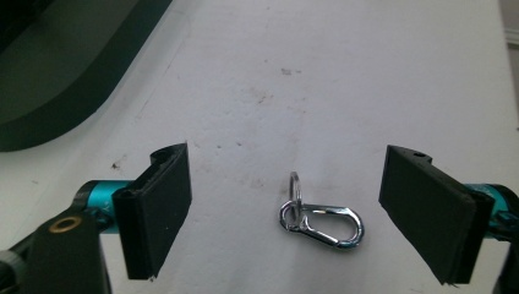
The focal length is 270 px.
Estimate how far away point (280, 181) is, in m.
0.168
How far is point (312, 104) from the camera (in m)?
0.197
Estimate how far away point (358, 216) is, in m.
0.152
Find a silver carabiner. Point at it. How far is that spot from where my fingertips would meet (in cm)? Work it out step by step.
Where the fingertips would meet: pixel (283, 162), depth ≈ 11.2 cm
Silver carabiner: pixel (298, 227), depth ≈ 15.2 cm
Ahead = object depth − fingertip depth = 15.2 − 11.2 = 4.0 cm
Right of the fingertips ≈ 1.2 cm
Down from the fingertips ≈ 4.0 cm
Total distance = √(ahead² + right² + down²) = √(4.0² + 1.2² + 4.0²) = 5.8 cm
